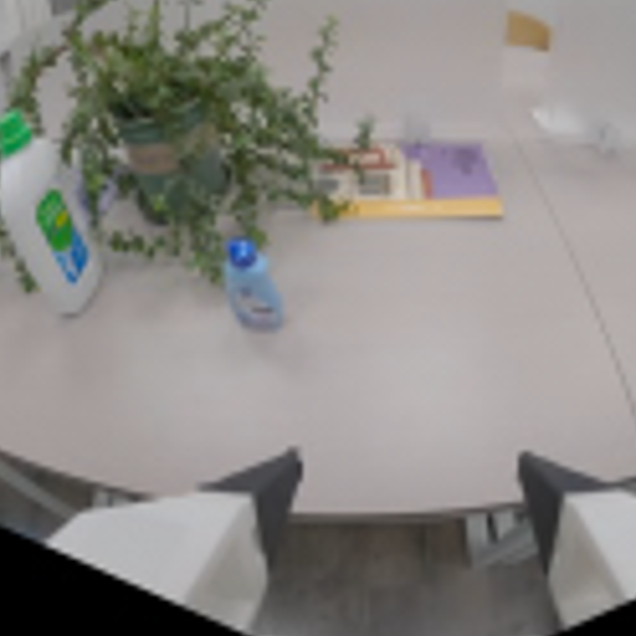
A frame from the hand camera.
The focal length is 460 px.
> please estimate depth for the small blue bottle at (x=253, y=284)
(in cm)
42.4 centimeters
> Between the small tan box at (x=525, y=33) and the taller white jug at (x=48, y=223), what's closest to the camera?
The taller white jug
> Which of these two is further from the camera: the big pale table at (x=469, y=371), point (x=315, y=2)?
Point (x=315, y=2)
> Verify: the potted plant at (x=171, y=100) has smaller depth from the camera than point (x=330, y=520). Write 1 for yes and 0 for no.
0
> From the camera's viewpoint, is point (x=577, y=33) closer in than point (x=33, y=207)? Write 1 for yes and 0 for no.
0
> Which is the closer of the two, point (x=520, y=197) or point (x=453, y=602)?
Point (x=520, y=197)
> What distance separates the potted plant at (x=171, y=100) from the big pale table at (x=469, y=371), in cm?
44.8 centimeters
